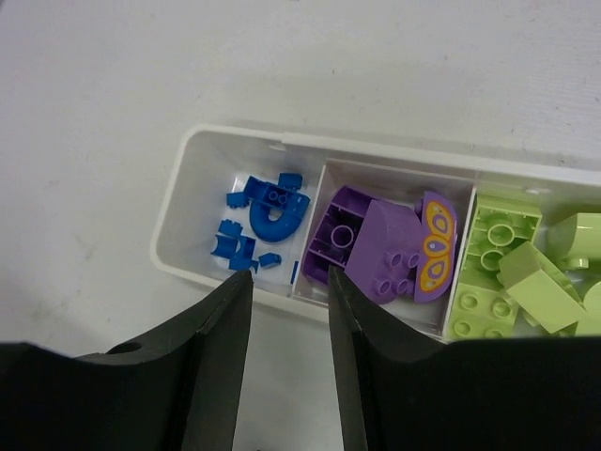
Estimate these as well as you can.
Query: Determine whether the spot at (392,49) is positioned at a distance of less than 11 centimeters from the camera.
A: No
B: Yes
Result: A
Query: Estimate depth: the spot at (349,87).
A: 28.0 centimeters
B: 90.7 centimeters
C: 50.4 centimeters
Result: A
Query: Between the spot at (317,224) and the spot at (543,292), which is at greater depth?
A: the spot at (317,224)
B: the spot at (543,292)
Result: A
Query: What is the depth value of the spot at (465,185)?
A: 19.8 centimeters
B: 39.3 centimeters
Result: A
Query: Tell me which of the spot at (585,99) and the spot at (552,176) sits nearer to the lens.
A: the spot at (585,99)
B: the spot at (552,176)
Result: B
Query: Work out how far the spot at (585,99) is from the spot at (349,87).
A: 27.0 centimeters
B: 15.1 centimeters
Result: B
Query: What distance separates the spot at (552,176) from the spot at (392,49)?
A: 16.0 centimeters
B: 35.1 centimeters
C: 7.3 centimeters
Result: A
